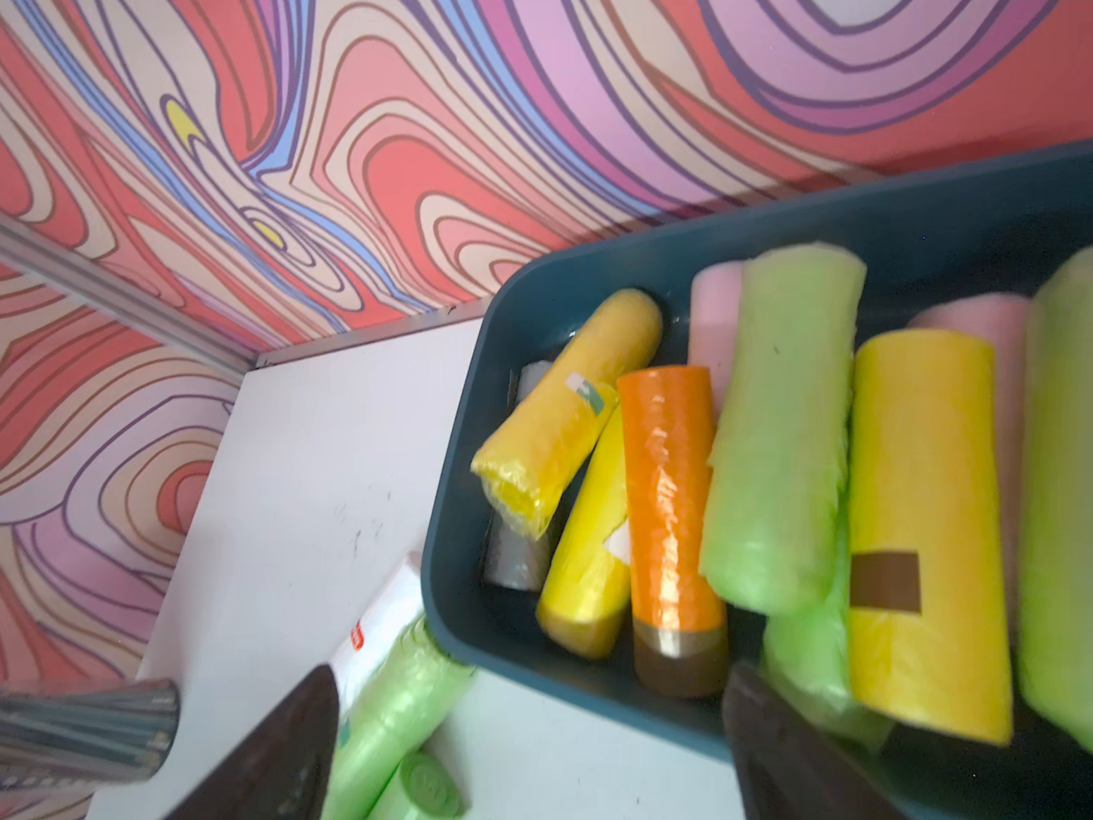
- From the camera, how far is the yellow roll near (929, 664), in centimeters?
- The camera is separated from the yellow roll near (929, 664) by 15.5 centimeters.
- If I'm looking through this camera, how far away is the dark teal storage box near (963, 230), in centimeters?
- In this image, the depth of the dark teal storage box near (963, 230) is roughly 23.4 centimeters.
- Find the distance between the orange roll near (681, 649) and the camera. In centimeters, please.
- Seen from the camera, the orange roll near (681, 649) lies at a depth of 22.7 centimeters.
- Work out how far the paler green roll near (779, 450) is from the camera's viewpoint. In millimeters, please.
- Along the camera's viewing axis, the paler green roll near (779, 450) is 199 millimeters out.
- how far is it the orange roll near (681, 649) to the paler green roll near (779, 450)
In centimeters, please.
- Measured in 3D, the distance from the orange roll near (681, 649) to the paler green roll near (779, 450) is 10.0 centimeters.
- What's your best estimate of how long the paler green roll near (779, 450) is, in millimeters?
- Tip to tip, the paler green roll near (779, 450) measures about 147 millimeters.
